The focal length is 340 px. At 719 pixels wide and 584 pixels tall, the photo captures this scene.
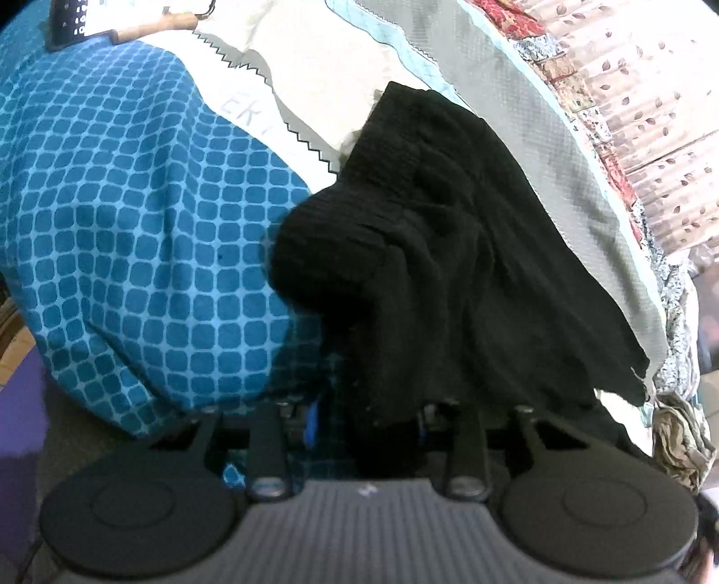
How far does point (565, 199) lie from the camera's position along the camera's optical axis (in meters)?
0.56

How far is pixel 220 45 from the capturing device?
181mm

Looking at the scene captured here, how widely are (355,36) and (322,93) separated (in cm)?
19.4

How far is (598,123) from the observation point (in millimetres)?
734

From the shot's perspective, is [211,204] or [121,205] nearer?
[121,205]

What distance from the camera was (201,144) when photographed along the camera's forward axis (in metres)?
0.14

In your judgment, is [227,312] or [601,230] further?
[601,230]

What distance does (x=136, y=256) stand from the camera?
0.11m

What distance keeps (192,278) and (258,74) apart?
6.59 inches

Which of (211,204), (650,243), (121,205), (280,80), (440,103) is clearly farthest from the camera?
(650,243)

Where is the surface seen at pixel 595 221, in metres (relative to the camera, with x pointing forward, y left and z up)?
(0.570, -0.479, 0.180)

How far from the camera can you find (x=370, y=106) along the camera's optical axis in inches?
10.26

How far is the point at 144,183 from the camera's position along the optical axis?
11.8 centimetres

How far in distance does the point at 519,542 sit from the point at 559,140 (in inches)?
27.56

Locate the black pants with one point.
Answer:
(448, 247)

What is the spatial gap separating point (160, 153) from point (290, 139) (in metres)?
0.09

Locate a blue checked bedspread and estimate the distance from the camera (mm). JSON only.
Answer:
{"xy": [134, 225], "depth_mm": 113}

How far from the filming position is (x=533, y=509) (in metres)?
0.05

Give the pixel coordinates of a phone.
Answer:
[71, 23]

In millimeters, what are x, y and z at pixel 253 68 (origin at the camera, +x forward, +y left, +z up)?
(187, 84, 174)
